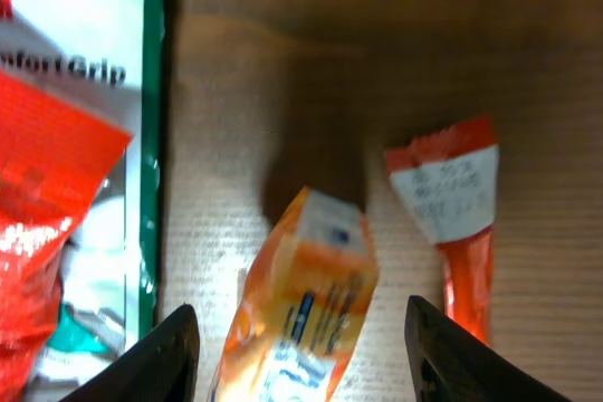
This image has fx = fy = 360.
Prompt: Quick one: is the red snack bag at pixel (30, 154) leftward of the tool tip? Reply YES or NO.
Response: YES.

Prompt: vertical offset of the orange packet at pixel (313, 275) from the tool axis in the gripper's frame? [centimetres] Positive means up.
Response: +2.1

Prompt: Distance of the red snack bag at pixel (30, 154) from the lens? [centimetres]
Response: 9.3

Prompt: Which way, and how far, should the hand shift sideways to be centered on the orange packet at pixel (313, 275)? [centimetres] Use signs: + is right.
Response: +0.5

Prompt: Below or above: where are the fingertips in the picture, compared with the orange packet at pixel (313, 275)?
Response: Below.

